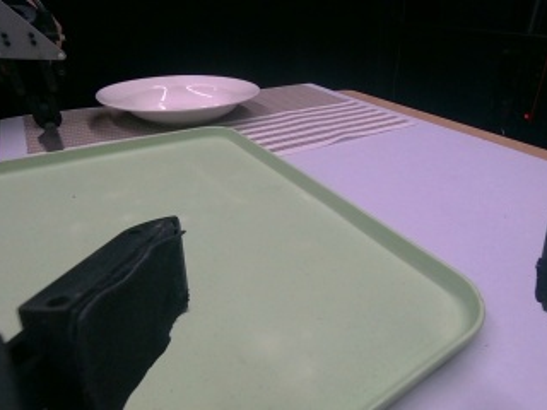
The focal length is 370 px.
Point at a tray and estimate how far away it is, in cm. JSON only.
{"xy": [330, 313], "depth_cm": 20.5}
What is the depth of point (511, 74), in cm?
108.5
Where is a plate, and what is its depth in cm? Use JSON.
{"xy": [175, 99], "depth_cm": 56.4}
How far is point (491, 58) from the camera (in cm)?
109.7
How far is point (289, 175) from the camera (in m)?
0.350
